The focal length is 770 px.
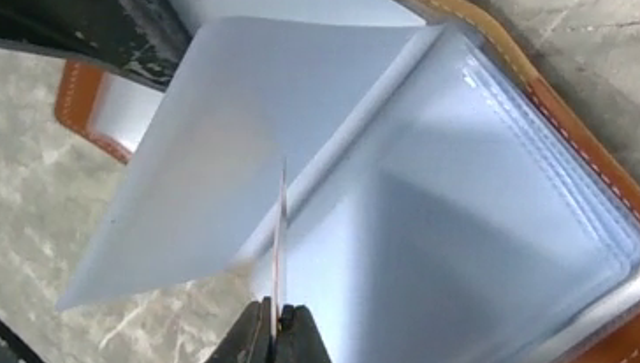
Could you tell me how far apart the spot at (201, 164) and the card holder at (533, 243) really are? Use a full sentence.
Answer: From the spot at (201, 164) to the card holder at (533, 243) it is 7.2 centimetres.
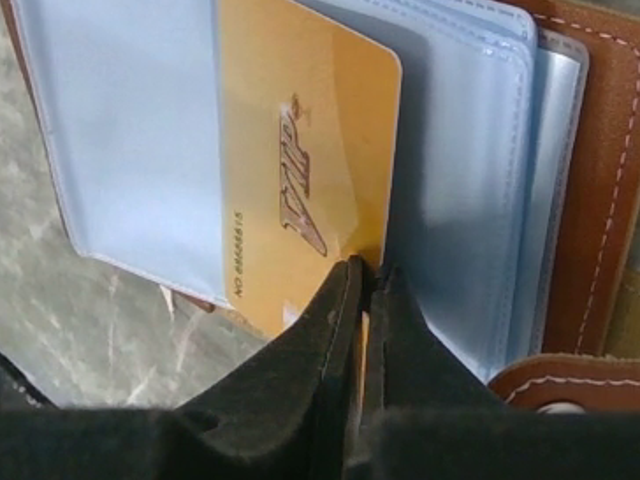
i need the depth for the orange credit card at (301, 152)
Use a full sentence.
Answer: The orange credit card at (301, 152) lies at roughly 15.2 centimetres from the camera.
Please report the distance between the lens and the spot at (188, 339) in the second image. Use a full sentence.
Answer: The distance between the lens and the spot at (188, 339) in the second image is 24.0 centimetres.
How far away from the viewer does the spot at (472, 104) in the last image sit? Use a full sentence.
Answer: The camera depth at the spot at (472, 104) in the last image is 11.9 centimetres.
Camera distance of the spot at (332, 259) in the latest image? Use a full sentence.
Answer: The distance from the camera to the spot at (332, 259) in the latest image is 15.7 centimetres.
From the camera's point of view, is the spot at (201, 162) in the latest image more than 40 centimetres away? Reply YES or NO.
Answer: NO.
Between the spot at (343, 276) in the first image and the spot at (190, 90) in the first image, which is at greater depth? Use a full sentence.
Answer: Of the spot at (343, 276) in the first image and the spot at (190, 90) in the first image, the one farther from the camera is the spot at (343, 276) in the first image.
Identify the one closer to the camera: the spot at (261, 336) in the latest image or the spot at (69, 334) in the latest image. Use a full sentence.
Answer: Comparing how far the spot at (261, 336) in the latest image and the spot at (69, 334) in the latest image are from the camera, the nearer is the spot at (261, 336) in the latest image.
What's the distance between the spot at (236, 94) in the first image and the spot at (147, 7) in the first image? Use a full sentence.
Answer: A straight line from the spot at (236, 94) in the first image to the spot at (147, 7) in the first image would be 3.2 centimetres long.
